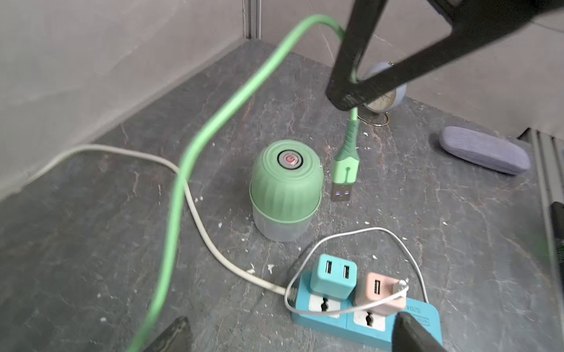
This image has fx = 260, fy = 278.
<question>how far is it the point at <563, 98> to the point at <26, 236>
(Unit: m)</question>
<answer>0.928</answer>
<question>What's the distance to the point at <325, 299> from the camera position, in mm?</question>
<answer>283</answer>
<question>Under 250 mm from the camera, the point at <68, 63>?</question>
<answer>no</answer>
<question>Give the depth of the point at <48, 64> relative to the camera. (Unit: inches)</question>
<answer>15.2</answer>
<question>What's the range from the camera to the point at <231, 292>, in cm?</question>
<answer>30.8</answer>
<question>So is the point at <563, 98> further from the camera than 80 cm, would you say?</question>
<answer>no</answer>
